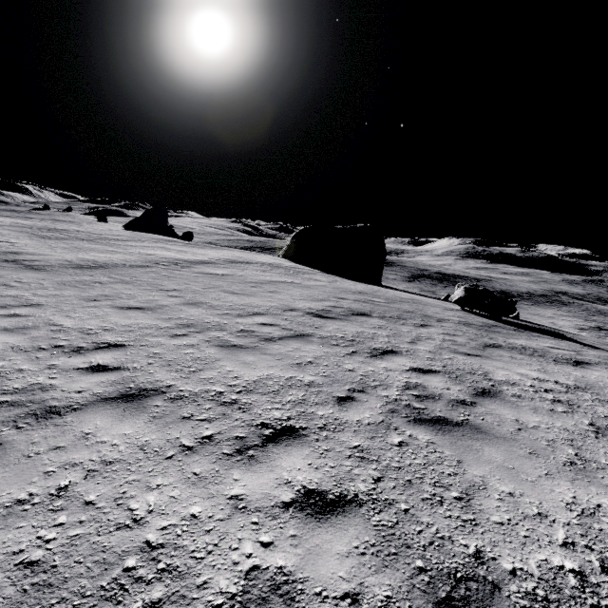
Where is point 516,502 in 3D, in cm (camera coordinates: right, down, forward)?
(214, 199, 306)

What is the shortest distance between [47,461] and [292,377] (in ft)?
10.7

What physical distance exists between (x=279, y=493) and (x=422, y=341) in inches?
259

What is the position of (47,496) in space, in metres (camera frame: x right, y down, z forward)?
(-2.18, 1.64, 2.58)

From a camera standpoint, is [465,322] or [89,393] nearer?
[89,393]

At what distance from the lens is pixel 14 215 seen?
4747cm

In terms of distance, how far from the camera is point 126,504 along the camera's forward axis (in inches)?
101

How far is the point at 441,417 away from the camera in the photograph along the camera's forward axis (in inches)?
177

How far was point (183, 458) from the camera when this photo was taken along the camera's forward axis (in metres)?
3.16

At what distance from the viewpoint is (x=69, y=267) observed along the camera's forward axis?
13961mm

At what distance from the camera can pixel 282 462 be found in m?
3.24

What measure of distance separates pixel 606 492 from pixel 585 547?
1129 millimetres

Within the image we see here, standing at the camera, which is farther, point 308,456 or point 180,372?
point 180,372

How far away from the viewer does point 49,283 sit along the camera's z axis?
34.8 ft

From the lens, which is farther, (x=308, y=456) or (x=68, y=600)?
(x=308, y=456)

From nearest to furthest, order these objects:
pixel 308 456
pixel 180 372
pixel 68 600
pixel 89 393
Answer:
pixel 68 600 → pixel 308 456 → pixel 89 393 → pixel 180 372

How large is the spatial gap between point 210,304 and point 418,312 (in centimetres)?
843

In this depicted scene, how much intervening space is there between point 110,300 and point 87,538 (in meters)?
8.32

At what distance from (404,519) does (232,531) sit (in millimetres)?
1497

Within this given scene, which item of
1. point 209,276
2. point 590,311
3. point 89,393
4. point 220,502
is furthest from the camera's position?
point 590,311

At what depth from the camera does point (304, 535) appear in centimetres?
246

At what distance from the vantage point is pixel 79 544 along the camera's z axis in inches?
87.4

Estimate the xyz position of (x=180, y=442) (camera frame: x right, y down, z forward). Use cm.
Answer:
(-139, 155, 340)
